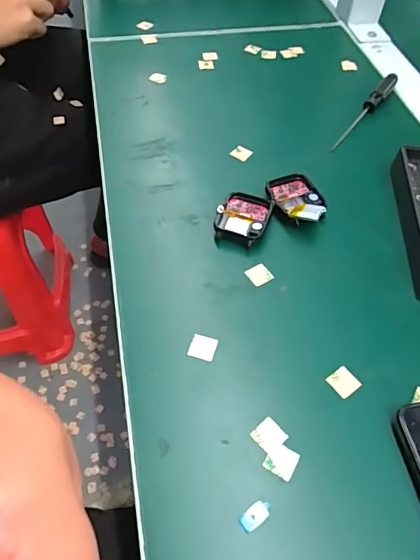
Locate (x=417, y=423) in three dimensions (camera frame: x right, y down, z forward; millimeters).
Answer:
(112, 78, 244)

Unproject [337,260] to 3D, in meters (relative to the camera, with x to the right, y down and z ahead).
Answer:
(0.093, -0.014, 0.329)

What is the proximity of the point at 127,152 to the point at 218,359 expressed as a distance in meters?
0.21

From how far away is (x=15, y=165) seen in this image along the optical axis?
27.07 inches

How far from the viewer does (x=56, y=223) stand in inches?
54.37

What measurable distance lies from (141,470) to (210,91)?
36.4 centimetres

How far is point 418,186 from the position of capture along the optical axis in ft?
1.16

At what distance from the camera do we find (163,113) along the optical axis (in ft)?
1.42

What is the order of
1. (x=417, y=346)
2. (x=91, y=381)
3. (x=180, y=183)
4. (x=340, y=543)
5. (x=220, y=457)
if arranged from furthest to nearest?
(x=91, y=381), (x=180, y=183), (x=417, y=346), (x=220, y=457), (x=340, y=543)

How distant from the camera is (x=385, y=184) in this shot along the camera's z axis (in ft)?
1.23

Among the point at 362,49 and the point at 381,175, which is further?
the point at 362,49

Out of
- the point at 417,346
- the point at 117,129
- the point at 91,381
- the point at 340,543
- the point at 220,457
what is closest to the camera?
the point at 340,543

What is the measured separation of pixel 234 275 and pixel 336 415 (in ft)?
0.37

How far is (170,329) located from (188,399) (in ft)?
0.15

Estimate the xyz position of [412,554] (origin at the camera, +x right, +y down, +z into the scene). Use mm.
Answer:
(97, 131, 215)

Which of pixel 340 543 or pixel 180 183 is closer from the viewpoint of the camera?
pixel 340 543

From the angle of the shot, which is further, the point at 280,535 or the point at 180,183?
the point at 180,183

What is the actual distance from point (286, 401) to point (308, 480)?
0.143 ft

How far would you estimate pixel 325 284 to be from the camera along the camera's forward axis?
1.030 ft

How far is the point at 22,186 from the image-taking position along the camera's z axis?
0.72 meters

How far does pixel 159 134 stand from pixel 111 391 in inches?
28.81

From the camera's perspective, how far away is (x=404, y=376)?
0.895 feet

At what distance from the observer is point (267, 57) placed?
1.604 ft
